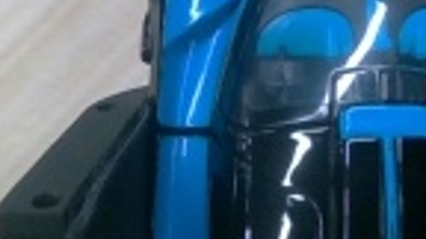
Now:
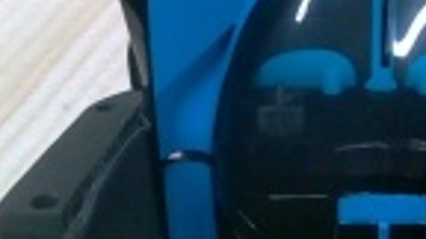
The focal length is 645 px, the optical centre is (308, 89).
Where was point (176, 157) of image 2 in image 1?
moved
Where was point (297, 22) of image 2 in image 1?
moved
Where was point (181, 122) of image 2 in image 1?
moved
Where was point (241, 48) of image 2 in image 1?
moved
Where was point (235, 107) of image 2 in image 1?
moved
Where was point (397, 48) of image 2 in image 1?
moved
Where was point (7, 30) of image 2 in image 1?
out of view
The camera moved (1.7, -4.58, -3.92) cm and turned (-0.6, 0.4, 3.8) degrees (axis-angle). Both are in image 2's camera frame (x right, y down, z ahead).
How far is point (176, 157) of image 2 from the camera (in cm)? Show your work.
Match in image 1: it moved, so can't triangulate
Depth ≈ 8.3 cm
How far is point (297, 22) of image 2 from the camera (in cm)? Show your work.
Match in image 1: it moved, so can't triangulate
Depth ≈ 7.3 cm
